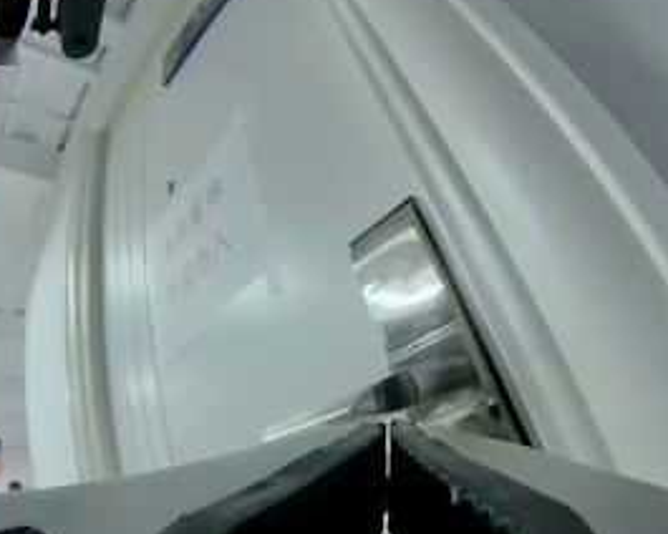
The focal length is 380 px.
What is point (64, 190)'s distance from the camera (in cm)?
111.6

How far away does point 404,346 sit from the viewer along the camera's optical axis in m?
0.259

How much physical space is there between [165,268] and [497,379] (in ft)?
1.655

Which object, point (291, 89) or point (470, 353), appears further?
point (291, 89)

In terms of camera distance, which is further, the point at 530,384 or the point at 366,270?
the point at 366,270

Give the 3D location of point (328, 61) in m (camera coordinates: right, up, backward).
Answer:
(-0.008, 0.214, -0.366)

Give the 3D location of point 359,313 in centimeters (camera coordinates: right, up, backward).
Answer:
(2.0, -3.7, -30.1)

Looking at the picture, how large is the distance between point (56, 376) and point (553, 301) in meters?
1.071

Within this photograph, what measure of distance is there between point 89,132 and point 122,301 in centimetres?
62.9

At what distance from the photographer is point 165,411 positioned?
20.54 inches

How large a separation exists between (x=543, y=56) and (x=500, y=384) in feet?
0.623

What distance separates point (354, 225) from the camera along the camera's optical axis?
31.4 centimetres

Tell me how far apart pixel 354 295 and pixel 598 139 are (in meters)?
0.210

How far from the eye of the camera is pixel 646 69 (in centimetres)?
14.9

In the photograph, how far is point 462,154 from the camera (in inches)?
8.39

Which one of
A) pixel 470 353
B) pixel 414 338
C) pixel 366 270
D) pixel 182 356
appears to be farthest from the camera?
pixel 182 356

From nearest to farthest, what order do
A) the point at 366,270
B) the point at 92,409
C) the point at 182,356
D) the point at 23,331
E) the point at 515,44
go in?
the point at 515,44 < the point at 366,270 < the point at 182,356 < the point at 92,409 < the point at 23,331

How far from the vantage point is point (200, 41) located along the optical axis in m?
0.623

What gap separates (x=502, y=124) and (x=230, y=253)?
33.6 centimetres

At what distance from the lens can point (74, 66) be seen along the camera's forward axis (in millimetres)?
1191

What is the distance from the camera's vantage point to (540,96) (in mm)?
167

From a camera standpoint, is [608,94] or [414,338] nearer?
[608,94]

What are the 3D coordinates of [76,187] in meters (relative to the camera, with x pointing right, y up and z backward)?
(-0.685, 0.199, -0.909)
